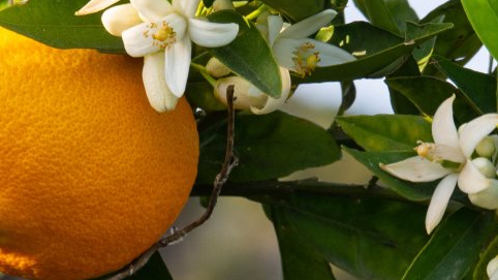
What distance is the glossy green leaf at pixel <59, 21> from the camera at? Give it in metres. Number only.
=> 0.429
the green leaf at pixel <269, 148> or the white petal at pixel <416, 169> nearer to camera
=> white petal
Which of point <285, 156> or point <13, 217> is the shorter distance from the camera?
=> point <13, 217>
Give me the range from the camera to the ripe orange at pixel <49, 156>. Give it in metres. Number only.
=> 0.425
